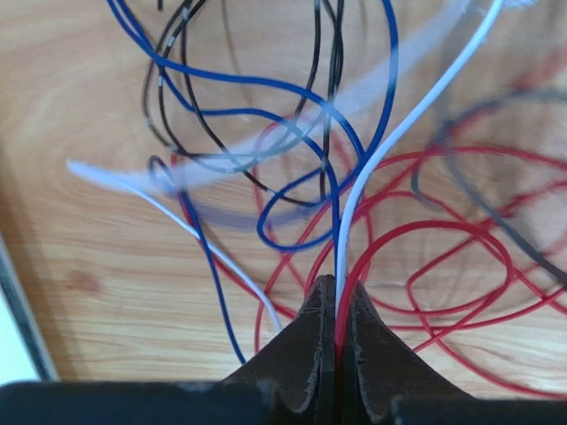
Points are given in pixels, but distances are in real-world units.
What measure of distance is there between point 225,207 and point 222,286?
0.115 ft

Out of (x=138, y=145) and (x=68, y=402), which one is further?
(x=138, y=145)

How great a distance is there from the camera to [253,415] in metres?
0.032

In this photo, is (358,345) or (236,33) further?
(236,33)

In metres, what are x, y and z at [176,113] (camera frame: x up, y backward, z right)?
(0.035, -0.184, -0.037)

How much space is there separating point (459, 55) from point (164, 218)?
0.123 metres

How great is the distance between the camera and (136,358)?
0.237 m

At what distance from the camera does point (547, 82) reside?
0.470 feet

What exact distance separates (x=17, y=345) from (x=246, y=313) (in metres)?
0.118

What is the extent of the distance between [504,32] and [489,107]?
22 millimetres

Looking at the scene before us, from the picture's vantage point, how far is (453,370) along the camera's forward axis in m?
0.191

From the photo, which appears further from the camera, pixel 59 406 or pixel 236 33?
pixel 236 33

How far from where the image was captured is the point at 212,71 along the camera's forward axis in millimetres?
174

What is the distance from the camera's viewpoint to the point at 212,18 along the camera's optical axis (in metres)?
0.167

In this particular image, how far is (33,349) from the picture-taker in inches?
9.08

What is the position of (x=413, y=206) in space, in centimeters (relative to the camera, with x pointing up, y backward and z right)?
(0.2, -17.0, 4.5)

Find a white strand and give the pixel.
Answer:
(445, 82)

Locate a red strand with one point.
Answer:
(404, 229)

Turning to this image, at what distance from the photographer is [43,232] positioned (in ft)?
0.732
